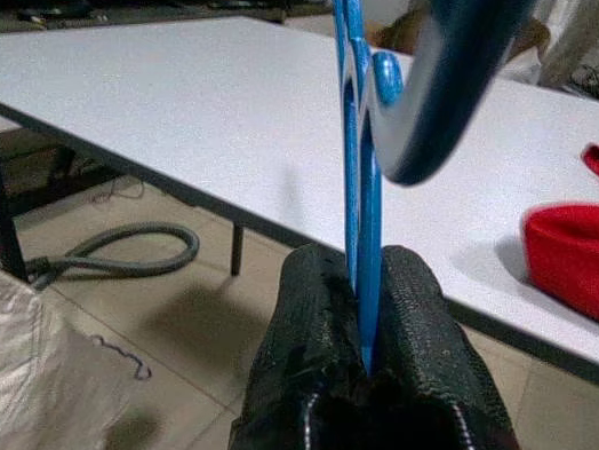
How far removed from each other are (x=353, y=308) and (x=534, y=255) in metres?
0.225

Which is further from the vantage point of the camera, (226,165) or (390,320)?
(226,165)

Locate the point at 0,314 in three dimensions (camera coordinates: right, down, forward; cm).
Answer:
(-23.1, 6.9, 37.0)

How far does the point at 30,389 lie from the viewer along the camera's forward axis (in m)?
0.380

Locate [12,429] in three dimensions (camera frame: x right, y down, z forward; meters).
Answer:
(-0.220, 0.157, 0.365)

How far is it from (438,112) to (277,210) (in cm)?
25.4

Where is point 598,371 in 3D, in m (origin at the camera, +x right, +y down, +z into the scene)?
(0.147, 0.072, 0.220)

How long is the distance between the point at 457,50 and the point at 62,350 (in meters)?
0.437

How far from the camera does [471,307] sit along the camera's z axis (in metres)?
0.245

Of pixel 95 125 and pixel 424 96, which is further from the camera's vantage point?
pixel 95 125

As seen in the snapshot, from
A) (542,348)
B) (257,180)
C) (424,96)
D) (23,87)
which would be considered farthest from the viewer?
(23,87)

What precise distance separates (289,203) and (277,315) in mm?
255

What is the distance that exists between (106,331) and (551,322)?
3.583 feet

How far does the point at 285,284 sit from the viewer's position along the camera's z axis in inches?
2.94

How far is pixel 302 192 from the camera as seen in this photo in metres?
0.339

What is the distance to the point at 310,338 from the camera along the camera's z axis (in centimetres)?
6.1

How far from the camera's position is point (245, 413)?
61mm

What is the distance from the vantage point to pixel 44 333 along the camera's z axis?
1.295 feet

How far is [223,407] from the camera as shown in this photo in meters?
0.969

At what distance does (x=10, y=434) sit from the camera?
0.364m

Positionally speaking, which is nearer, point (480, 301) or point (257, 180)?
point (480, 301)

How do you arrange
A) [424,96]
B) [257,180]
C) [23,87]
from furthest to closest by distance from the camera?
[23,87]
[257,180]
[424,96]
